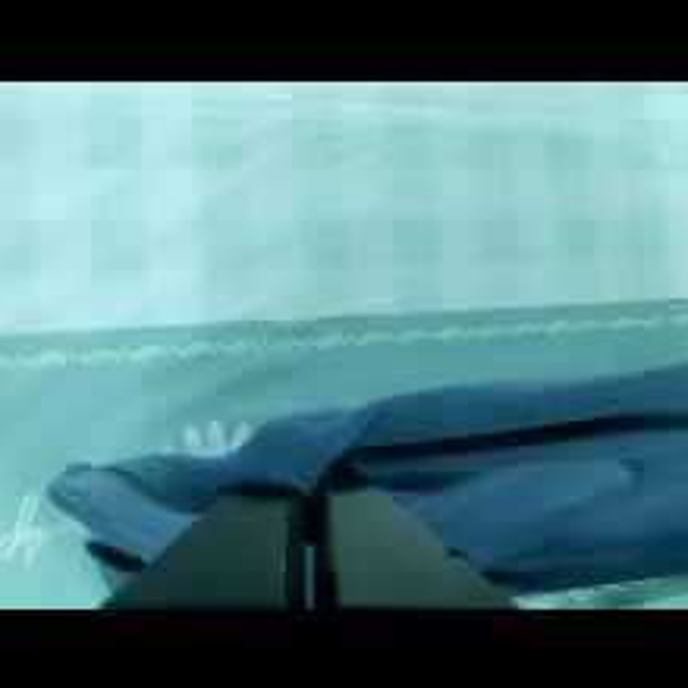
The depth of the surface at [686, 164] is 28.0 inches.
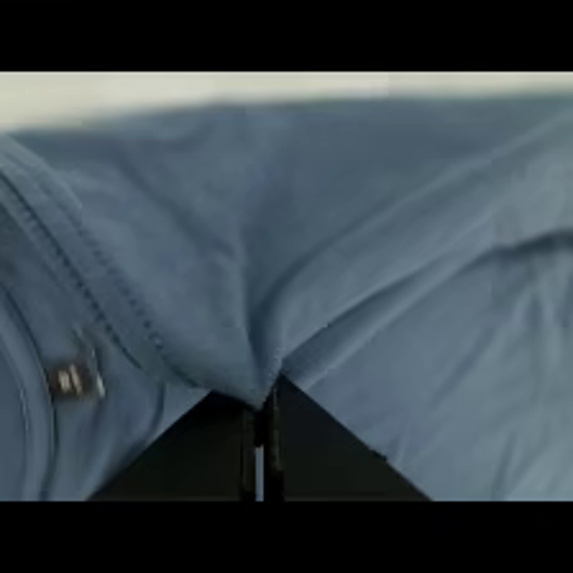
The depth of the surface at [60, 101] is 8.2 inches.
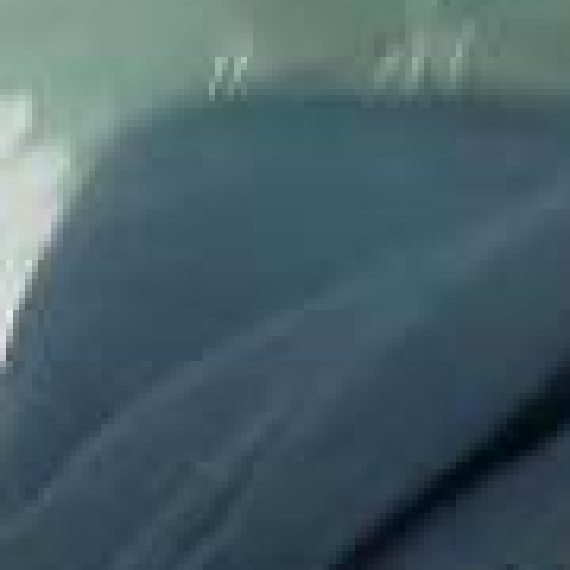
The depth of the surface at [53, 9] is 17.7 inches.
